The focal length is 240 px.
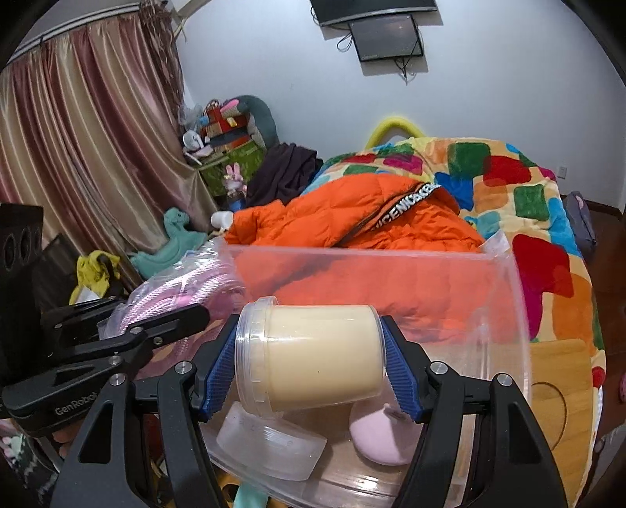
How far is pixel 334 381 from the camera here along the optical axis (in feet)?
0.317

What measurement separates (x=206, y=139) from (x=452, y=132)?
5.821 feet

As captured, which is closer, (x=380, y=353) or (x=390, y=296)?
(x=380, y=353)

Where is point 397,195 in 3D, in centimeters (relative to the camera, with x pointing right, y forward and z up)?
(12.0, 30.3, 8.6)

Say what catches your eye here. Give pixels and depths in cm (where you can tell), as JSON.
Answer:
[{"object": "wooden tabletop", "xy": [559, 375]}, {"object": "cream-filled jar", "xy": [313, 359], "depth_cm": 9.9}, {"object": "clear plastic bin", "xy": [505, 312]}]

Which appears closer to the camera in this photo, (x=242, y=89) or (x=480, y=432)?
(x=480, y=432)

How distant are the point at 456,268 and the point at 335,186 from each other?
0.221 meters

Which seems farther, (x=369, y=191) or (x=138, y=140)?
(x=138, y=140)

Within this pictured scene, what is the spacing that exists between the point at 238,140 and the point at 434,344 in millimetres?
1779

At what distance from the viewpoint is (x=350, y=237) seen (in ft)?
0.950

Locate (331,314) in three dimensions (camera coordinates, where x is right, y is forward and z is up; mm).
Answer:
(11, 113, -26)

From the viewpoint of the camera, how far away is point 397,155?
78.9 cm

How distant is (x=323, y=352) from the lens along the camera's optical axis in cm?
10.0

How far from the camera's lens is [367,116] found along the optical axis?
137.8cm

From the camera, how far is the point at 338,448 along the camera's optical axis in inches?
5.26

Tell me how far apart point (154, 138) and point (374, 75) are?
1.602 meters

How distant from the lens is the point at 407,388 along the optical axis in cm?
7.2

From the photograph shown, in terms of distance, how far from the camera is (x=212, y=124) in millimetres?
1433
